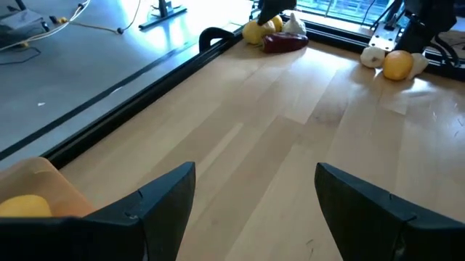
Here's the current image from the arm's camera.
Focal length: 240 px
Looking at the pepper, how wide is it in inches?
Answer: 1.7
